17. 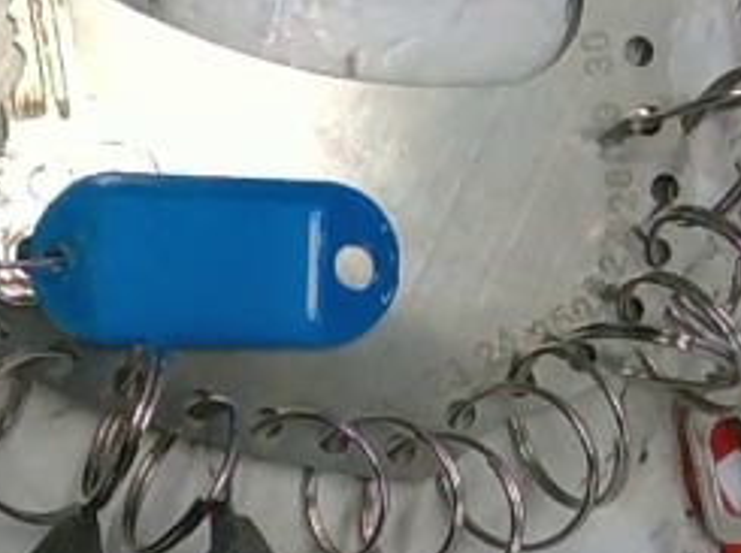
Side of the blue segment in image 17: left.
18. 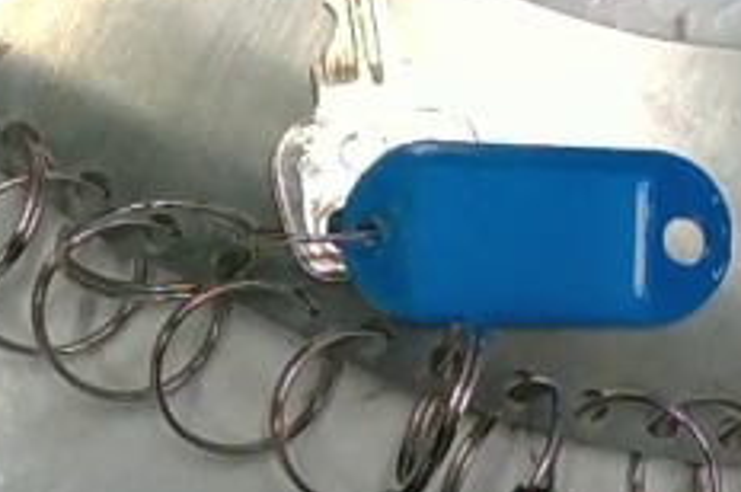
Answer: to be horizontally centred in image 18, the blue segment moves left.
